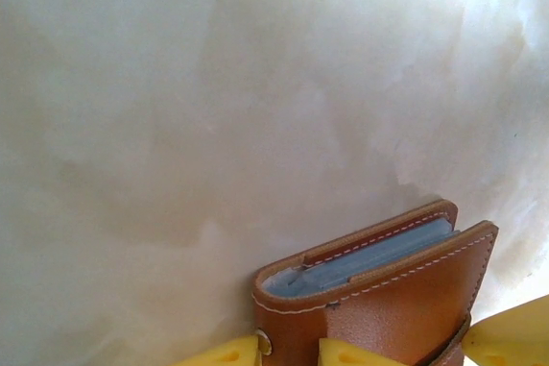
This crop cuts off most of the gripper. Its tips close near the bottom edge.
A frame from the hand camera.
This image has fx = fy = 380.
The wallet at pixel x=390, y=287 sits 3 centimeters from the gripper's fingertips.
